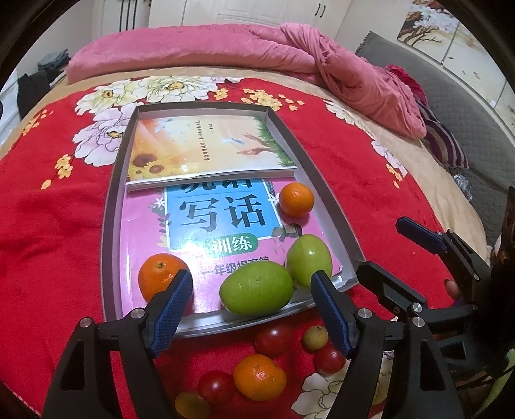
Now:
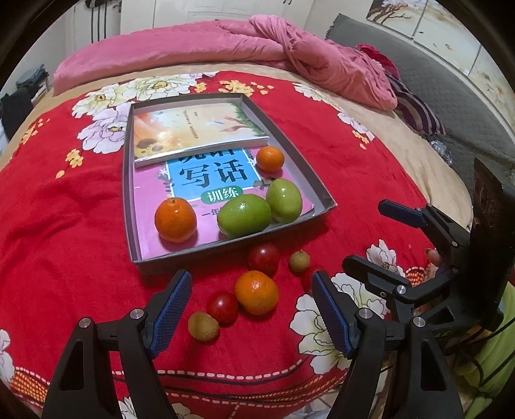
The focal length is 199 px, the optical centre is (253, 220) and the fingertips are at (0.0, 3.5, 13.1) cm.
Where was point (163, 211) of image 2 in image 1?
[147, 276]
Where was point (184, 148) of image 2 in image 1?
[190, 173]
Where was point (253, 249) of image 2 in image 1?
[262, 330]
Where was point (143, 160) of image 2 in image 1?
[136, 184]
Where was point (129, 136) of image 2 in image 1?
[126, 148]
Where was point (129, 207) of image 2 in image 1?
[110, 248]
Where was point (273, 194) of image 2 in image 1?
[297, 259]
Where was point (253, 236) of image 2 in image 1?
[265, 321]
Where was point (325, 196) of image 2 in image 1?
[358, 257]
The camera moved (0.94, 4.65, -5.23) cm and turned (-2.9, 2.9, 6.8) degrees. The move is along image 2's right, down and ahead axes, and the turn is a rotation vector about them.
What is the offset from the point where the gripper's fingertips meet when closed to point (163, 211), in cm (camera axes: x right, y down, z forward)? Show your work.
In image 1: (147, 276)
Lens distortion: too large to triangulate
Estimated depth: about 16.3 cm
Right of the camera: about -8.0 cm
Down from the camera: about -0.8 cm
Offset = (right, down, depth) - fingertips = (-8.0, -0.8, 16.3) - (0.0, 3.5, 13.1) = (-8.0, -4.3, 3.2) cm
If I closed now, would that point be between the fingertips? no
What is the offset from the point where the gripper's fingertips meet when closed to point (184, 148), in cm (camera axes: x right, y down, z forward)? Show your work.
In image 1: (190, 173)
Lens distortion: too large to triangulate
Estimated depth: about 24.5 cm
Right of the camera: about -9.2 cm
Down from the camera: about -9.7 cm
Offset = (right, down, depth) - fingertips = (-9.2, -9.7, 24.5) - (0.0, 3.5, 13.1) = (-9.2, -13.2, 11.4) cm
If I closed now, would that point be between the fingertips? no
